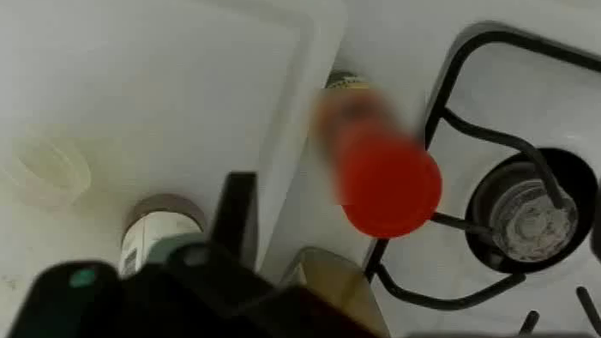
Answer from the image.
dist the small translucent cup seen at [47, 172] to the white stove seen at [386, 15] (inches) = 7.7
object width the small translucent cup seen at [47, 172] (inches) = 1.6
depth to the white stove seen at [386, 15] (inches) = 13.5
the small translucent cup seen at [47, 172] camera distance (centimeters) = 31.7
